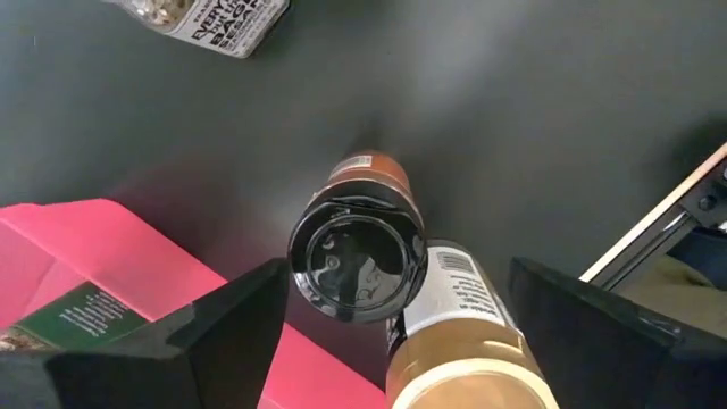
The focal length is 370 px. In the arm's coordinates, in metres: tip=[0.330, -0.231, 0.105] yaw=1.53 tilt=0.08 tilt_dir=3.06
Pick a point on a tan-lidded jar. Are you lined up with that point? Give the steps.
Tan-lidded jar: at (462, 365)
Going straight down, the gripper lands at: (399, 266)
Offset right in the image: about 0.020 m
Offset up in the image: about -0.032 m
Image right, in the arm's axes = (cos(yaw), sin(yaw)) = (cos(1.53), sin(1.53)) = (0.041, 0.999)
Image up, in the arm's axes = (-sin(yaw), cos(yaw)) = (-0.999, 0.041)
Move = offset right * image right + offset up * image up = 0.020 * (0.041, 0.999) + (-0.032) * (-0.999, 0.041) = (0.033, 0.019) m
New position = tip + move = (0.330, -0.231) + (0.033, 0.019) = (0.363, -0.212) m
Length of the move = sqrt(0.033^2 + 0.019^2) = 0.038 m
Lined up (within 0.02 m)? 0.038 >= 0.02, so no
